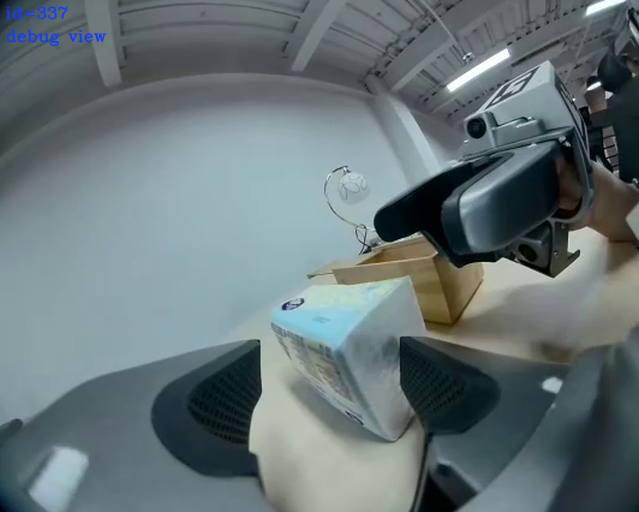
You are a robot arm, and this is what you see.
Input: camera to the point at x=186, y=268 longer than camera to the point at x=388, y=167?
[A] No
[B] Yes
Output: A
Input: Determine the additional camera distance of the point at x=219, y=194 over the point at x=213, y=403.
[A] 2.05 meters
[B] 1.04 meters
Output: B
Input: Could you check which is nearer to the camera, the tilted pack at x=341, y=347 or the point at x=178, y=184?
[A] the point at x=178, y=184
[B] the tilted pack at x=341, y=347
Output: B
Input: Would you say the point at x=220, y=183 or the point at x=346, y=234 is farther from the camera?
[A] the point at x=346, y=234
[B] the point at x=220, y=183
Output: A
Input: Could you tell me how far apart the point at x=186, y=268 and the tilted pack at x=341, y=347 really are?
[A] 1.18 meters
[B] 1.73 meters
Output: A
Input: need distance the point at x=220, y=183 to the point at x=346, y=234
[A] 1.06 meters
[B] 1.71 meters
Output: A
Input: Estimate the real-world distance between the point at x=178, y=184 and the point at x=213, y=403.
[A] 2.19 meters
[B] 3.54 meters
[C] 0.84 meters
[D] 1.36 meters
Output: D
